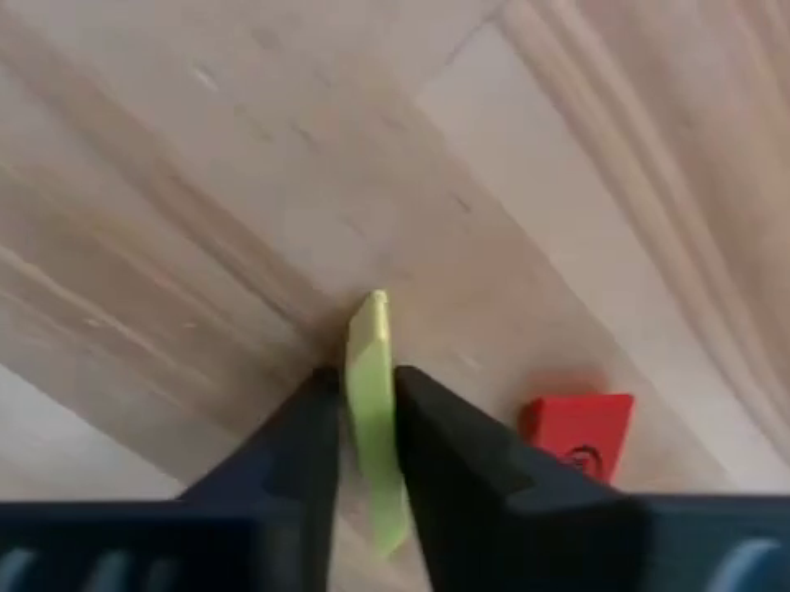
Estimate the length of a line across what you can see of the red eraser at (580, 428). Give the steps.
True size ≈ 2.3 cm
Endpoints: (520, 412), (625, 441)
Size in the image = √((625 − 520)² + (441 − 412)²) = 109 px
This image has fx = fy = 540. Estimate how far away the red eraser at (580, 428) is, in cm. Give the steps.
Depth = focal length × true size ÷ size in the image = 540 × 2.3 ÷ 109 = 11.4 cm
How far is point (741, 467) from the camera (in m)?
0.134
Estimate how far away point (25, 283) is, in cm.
9.5
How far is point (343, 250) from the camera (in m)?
0.099
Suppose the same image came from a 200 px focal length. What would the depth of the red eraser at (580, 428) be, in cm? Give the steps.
Depth = focal length × true size ÷ size in the image = 200 × 2.3 ÷ 109 = 4.2 cm
